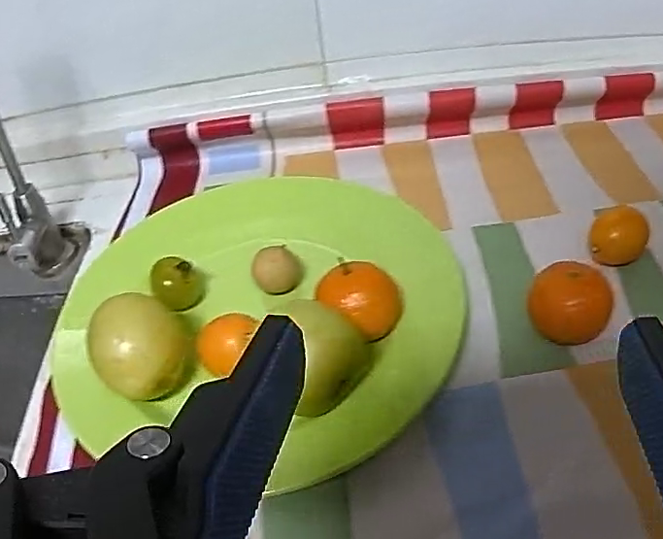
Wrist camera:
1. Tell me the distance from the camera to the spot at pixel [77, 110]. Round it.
roughly 0.44 m
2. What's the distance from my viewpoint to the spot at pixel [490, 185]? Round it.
roughly 0.38 m
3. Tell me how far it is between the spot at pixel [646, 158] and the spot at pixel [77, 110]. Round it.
roughly 0.44 m
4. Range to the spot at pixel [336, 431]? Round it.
roughly 0.25 m
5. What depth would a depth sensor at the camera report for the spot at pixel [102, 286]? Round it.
roughly 0.34 m
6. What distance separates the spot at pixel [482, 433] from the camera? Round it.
roughly 0.25 m
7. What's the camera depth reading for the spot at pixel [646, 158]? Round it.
roughly 0.37 m
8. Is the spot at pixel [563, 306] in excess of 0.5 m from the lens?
no
